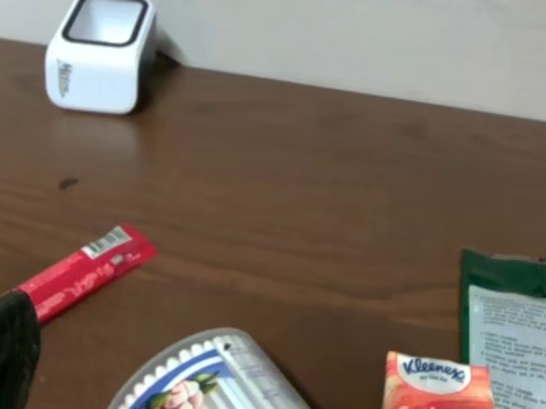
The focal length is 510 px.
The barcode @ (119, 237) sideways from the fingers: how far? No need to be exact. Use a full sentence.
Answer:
The side-to-side move that centers the gripper on the barcode @ (119, 237) is 11 centimetres to the left.
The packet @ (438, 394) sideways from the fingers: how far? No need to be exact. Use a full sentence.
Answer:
The side-to-side move that centers the gripper on the packet @ (438, 394) is 7 centimetres to the right.
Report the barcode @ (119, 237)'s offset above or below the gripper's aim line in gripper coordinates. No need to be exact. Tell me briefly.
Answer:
It's 12 centimetres down in the gripper's frame.
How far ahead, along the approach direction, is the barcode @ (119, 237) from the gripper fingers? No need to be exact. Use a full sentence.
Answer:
The forward offset of the barcode @ (119, 237) from the gripper's fingertips along the gripper's pointing direction is 21 centimetres.
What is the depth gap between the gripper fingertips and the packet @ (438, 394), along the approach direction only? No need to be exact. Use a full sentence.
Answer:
The fingertips would come level with the packet @ (438, 394) after a forward move of 10 centimetres.
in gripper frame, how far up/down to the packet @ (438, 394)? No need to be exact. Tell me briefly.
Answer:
Move the gripper 13 centimetres down.
